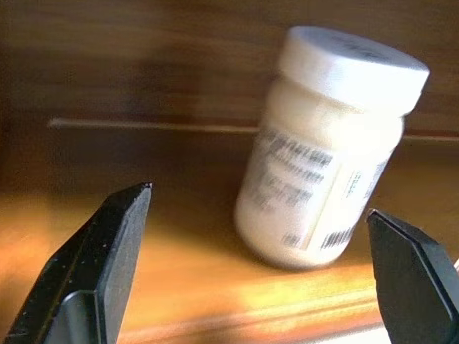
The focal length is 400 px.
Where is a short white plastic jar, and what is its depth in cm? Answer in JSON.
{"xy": [332, 147], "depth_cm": 13.6}
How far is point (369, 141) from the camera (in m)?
0.136
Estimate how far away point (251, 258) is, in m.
0.168
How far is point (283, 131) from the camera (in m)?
0.145
